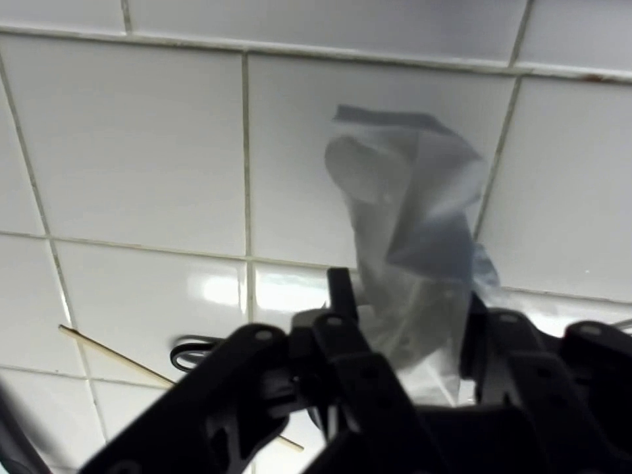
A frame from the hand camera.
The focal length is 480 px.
- distance camera to the surface at (x=68, y=236) (centimetres): 26.0
- distance from camera to the surface at (x=105, y=426) (centimetres): 34.7
- camera range to the surface at (x=6, y=139) (centimetres): 23.3
